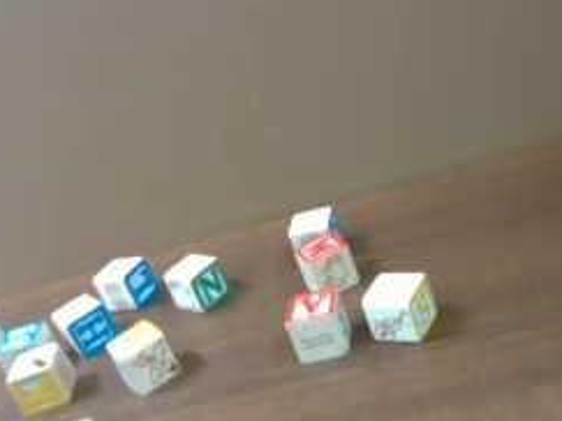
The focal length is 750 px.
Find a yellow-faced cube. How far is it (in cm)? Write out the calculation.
Location: (42, 373)
Endpoints: (11, 394), (69, 365)
Size in the image = sqrt((69 - 11)^2 + (394 - 365)^2) = 65 px
True size ≈ 3.9 cm
Depth = focal length * true size / size in the image = 750 * 3.9 / 65 = 45.0 cm
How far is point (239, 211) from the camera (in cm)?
65.1
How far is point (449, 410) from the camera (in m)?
0.377
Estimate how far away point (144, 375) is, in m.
0.469
